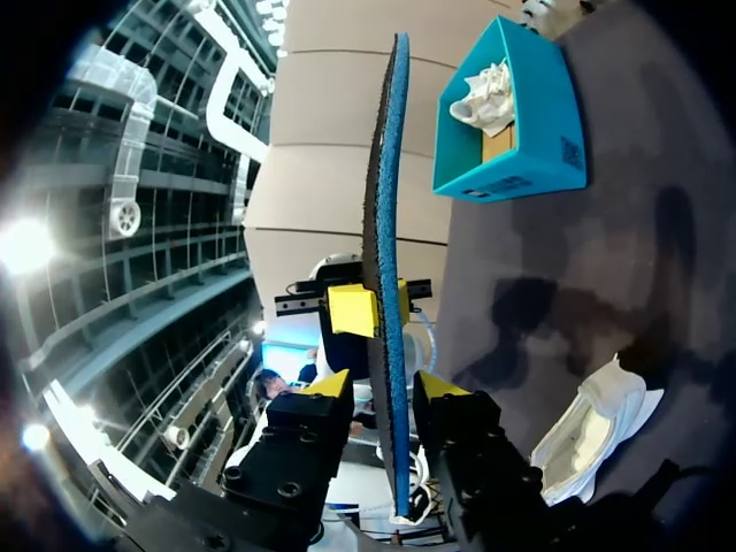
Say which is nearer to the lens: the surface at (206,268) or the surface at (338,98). the surface at (338,98)
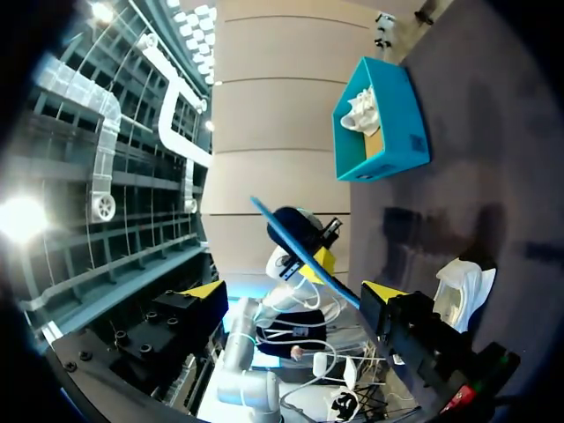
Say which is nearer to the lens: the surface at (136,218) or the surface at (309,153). the surface at (309,153)
